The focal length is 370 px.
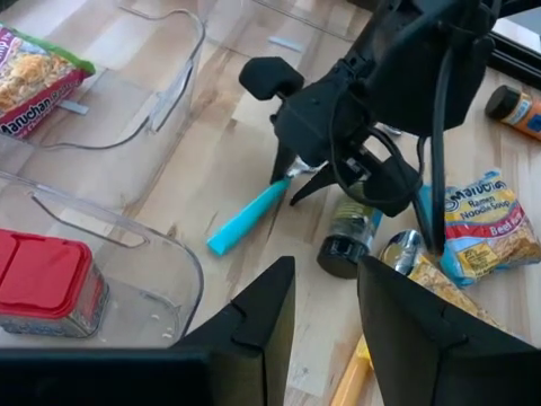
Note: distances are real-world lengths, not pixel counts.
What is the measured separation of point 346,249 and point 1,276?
0.24 meters

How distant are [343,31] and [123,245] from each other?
43.7cm

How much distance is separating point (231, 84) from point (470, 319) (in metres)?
0.42

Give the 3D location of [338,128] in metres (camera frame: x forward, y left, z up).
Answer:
(0.263, -0.050, 0.054)

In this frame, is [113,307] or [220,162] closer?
[113,307]

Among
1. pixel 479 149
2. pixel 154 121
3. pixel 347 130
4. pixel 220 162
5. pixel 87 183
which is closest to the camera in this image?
pixel 347 130

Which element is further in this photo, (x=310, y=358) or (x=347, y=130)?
(x=310, y=358)

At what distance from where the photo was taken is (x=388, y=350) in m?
0.08

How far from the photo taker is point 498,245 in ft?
1.18

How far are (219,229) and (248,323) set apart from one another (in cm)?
28.3

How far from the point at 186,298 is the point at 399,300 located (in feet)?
0.87

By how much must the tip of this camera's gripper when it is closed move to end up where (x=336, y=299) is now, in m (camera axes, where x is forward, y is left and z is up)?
(0.231, -0.045, -0.071)

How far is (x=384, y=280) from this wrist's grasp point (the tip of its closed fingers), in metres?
0.03

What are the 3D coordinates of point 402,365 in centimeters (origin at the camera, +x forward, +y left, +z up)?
(7.2, -2.7, -3.3)

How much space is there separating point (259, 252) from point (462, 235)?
21.0 centimetres

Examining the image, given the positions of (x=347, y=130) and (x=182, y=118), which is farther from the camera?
(x=182, y=118)

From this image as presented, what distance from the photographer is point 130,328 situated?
0.963 feet

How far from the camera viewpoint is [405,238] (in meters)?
0.36

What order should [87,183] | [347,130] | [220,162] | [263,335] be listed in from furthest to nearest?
1. [220,162]
2. [87,183]
3. [347,130]
4. [263,335]

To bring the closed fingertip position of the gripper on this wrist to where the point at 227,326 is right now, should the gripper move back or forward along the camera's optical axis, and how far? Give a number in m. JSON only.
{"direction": "back", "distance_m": 0.043}

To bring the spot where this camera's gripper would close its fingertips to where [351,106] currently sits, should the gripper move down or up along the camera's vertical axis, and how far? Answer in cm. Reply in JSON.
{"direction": "up", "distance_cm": 9.3}

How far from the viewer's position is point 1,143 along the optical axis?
0.34 meters

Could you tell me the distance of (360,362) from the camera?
0.30 meters

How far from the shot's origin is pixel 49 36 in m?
0.42

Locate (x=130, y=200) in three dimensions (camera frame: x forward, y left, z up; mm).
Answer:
(344, 128, 3)

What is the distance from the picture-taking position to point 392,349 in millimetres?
76

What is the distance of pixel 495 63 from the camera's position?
585 millimetres
